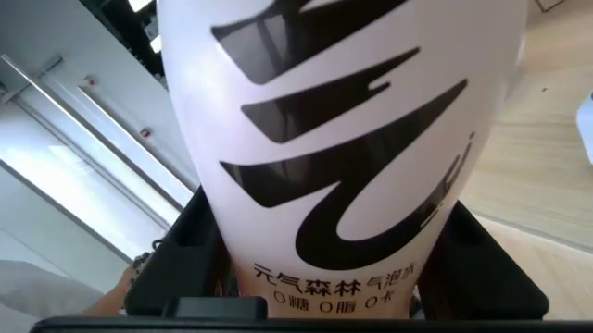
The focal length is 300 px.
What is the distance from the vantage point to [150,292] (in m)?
0.065

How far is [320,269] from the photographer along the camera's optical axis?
6.9 centimetres

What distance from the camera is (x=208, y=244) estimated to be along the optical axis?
3.13 inches

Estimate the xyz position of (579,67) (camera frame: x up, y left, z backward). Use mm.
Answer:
(110, -317, -330)

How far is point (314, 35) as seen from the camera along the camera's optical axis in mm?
44

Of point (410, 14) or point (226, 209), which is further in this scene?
point (226, 209)

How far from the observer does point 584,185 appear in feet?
0.779

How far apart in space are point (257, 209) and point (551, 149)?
33.4cm

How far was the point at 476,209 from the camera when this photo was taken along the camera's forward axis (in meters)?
0.297

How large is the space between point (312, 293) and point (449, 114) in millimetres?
52

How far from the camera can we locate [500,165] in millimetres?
312

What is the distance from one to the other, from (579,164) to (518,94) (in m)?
0.153

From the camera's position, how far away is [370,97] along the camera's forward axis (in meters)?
0.048

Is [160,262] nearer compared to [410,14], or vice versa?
[410,14]

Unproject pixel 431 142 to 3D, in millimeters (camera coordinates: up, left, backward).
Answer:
(4, -25, -54)

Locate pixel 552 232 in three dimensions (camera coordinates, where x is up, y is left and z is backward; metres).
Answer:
(-0.052, -0.201, -0.231)

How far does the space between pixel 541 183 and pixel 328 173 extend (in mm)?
300

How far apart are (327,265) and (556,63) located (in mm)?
455

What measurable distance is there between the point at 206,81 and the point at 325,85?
0.021 meters

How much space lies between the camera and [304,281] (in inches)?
2.84

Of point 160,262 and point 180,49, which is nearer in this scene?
point 180,49
